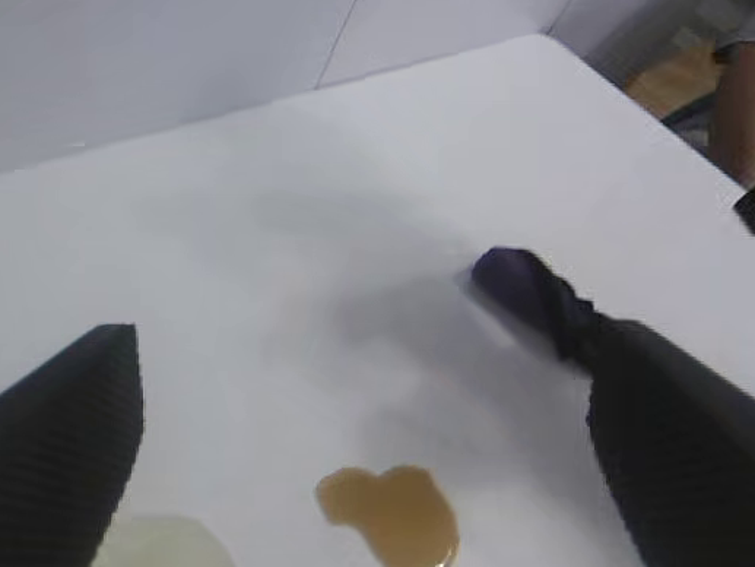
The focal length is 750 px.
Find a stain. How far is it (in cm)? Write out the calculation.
Position in the image: (399, 509)
Endpoints: (326, 516), (454, 516)
Apparent size = 454 - 326 = 128 px
Physical size ≈ 7.1 cm
Distance = focal length · physical size / apparent size = 750 · 7.1 / 128 = 41.6 cm
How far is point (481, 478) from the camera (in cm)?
42.6
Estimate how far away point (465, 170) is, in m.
0.614
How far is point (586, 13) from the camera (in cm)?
88.5
